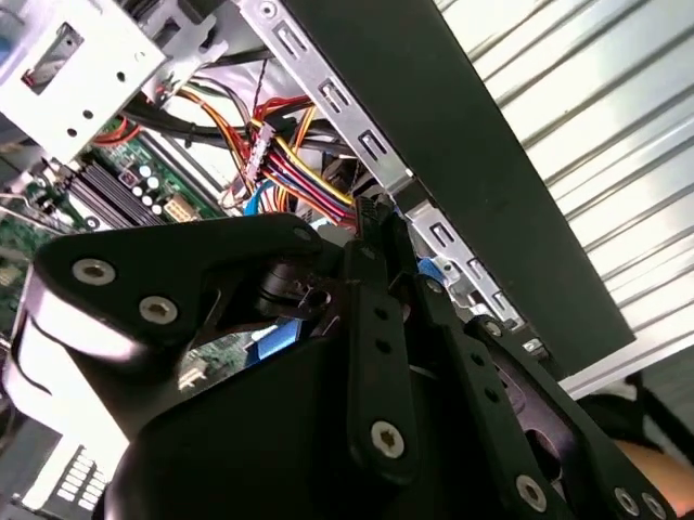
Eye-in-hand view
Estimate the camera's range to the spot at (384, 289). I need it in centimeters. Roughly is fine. About 11cm
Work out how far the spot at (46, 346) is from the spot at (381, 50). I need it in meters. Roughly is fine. About 0.12m
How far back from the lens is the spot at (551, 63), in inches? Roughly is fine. About 12in
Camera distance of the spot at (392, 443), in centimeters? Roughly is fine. About 7cm
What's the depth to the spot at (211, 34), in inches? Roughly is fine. About 9in
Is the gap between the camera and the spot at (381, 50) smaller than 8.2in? Yes
